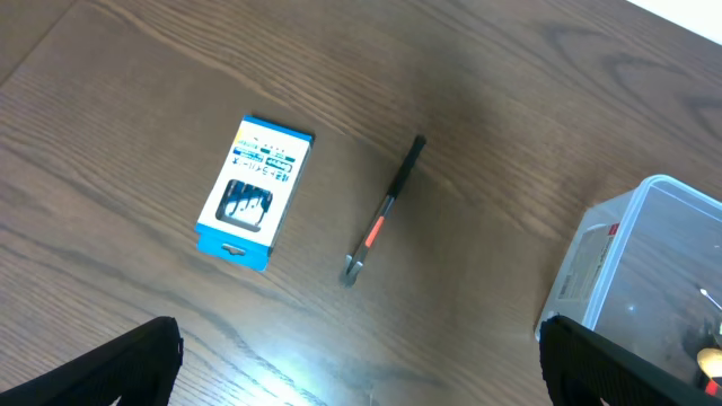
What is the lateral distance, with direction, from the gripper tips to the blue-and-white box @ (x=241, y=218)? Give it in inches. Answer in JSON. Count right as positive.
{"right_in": -4.9}
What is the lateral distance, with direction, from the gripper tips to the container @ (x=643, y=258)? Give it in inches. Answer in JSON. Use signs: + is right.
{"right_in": 12.4}
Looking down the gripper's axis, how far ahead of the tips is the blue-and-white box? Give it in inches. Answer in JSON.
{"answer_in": 10.2}
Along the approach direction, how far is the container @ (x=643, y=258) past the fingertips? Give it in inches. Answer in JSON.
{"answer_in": 10.5}
